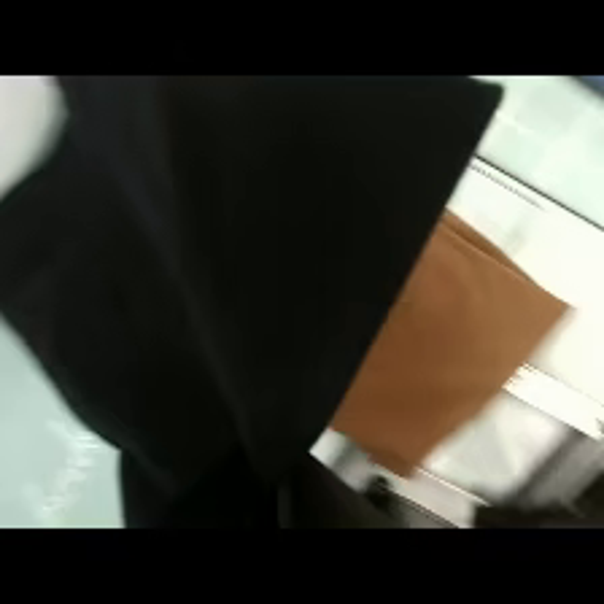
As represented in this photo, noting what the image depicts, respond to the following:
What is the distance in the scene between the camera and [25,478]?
531 mm

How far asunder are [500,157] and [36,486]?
44.8 centimetres

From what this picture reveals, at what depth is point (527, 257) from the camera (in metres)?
0.43

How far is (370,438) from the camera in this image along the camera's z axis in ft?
1.55

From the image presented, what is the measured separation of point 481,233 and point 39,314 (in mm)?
326

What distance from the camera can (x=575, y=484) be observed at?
474mm

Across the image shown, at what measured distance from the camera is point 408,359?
447 millimetres

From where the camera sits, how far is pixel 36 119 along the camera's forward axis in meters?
0.45

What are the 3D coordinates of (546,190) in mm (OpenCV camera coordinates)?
(192, -99, 420)

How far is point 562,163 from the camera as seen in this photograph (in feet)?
1.36

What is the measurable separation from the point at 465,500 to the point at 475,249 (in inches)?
7.92

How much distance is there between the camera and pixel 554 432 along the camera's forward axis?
46.7 centimetres

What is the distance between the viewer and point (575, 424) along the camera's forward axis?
46.3cm

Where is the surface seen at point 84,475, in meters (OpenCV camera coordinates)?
(-0.149, 0.118, 0.521)

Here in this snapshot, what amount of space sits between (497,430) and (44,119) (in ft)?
1.33

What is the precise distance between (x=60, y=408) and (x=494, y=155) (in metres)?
0.38

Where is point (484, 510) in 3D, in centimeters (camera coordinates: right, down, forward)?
(17.5, 13.9, 48.9)

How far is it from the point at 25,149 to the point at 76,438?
22.9cm
